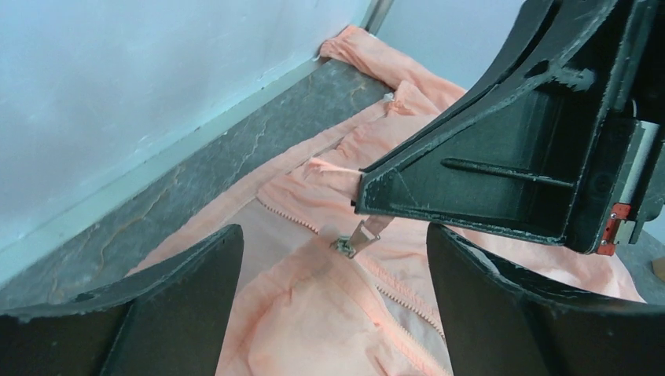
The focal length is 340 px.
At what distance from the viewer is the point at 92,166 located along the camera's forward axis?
266 millimetres

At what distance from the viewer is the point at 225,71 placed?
1.111 feet

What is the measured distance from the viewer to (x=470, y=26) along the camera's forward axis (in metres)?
0.543

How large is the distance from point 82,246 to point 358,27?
48.4 cm

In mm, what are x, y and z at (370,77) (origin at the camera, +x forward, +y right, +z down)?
(503, 57, -164)

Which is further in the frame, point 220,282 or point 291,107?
point 291,107

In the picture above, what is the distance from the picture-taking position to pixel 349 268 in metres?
0.309

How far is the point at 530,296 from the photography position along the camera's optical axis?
2.82 inches

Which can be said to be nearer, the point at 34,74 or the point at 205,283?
the point at 205,283

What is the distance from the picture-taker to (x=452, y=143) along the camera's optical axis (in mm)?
128

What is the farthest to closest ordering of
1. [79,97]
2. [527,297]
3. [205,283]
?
[79,97] > [205,283] > [527,297]

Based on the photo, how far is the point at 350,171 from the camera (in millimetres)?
129

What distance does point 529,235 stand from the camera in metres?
0.127

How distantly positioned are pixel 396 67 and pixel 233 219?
0.334 m

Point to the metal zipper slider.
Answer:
(350, 242)

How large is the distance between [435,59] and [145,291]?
0.621m

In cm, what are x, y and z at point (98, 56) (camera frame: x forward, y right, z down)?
(21.1, -14.5, -8.1)

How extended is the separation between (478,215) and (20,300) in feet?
0.903
